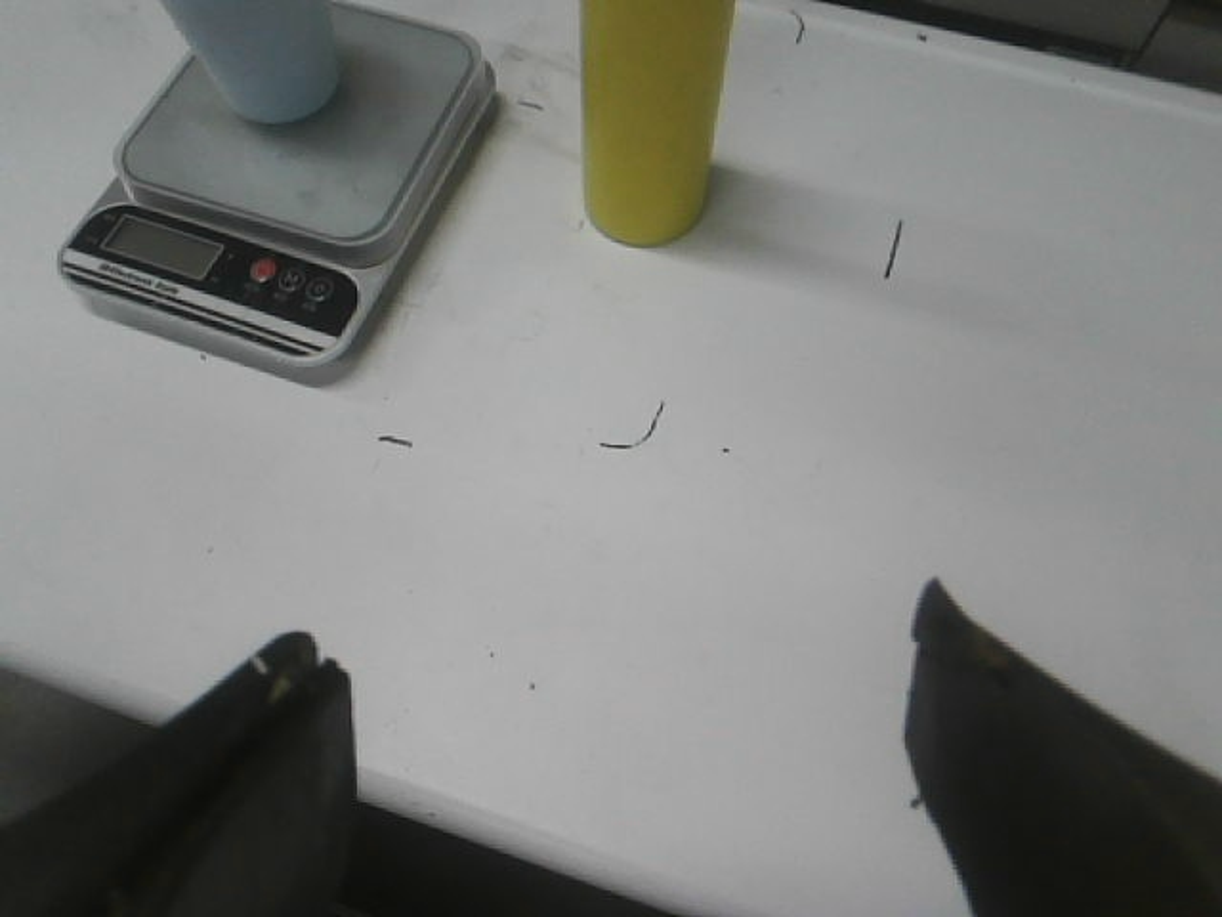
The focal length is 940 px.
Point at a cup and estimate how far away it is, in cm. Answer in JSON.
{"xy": [652, 52], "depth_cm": 36.7}
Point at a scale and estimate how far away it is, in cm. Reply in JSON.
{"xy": [252, 243], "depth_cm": 44.2}
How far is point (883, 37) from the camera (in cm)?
54.9
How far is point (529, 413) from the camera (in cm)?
43.1
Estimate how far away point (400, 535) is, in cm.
40.2
